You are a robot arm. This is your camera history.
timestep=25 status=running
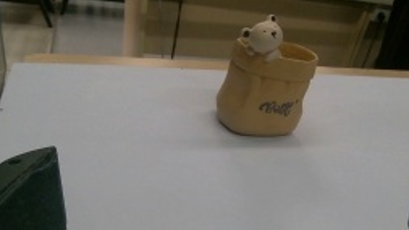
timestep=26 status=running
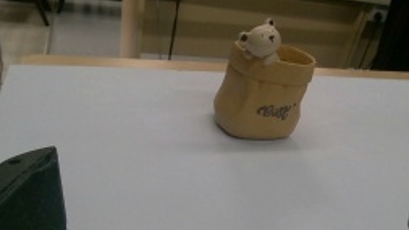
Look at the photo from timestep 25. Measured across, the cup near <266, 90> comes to 75 mm.
